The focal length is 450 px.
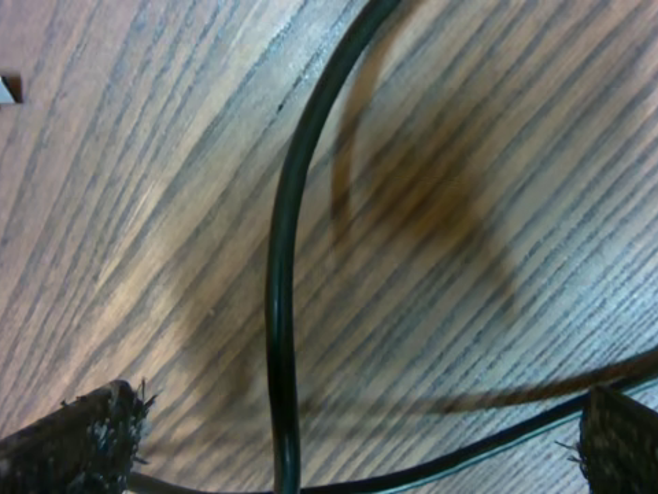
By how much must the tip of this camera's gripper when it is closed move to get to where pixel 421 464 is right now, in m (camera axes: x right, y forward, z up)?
(0.020, 0.039, -0.032)

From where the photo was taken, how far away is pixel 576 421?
0.121 meters

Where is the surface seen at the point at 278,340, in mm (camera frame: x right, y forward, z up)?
(-14, 127, -26)

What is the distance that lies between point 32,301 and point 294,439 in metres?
0.088

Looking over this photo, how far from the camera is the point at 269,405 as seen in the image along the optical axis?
136mm

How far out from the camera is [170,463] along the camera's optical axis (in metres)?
0.148

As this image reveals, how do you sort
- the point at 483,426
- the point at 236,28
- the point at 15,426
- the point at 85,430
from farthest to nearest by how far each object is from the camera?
the point at 15,426 > the point at 483,426 > the point at 236,28 > the point at 85,430

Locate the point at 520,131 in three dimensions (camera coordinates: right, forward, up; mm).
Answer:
(46, 102, 28)

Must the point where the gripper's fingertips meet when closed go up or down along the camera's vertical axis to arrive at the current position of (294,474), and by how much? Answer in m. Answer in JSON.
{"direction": "down", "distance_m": 0.036}

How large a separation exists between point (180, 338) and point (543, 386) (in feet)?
0.344

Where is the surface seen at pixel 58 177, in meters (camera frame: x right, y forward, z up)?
(-0.072, 0.125, 0.019)

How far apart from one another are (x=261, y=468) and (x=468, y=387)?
0.071 metres

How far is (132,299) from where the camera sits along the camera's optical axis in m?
0.132

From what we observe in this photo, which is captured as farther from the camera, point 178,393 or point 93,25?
point 178,393

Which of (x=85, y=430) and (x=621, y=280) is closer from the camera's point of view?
(x=85, y=430)

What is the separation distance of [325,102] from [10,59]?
0.080 metres

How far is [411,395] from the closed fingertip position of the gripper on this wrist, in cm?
3.8

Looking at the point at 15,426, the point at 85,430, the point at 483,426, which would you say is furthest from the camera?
the point at 15,426

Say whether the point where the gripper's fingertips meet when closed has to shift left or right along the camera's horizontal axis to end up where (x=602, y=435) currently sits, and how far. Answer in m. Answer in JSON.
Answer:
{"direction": "right", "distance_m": 0.046}

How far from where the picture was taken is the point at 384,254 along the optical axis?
116 millimetres

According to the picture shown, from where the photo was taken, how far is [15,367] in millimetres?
146

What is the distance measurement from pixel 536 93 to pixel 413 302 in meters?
0.060

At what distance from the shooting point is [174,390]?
0.140 m

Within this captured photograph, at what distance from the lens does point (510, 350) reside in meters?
0.118

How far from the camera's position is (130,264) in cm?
12.9

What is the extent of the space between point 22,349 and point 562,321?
159 millimetres

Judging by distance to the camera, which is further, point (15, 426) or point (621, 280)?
point (15, 426)
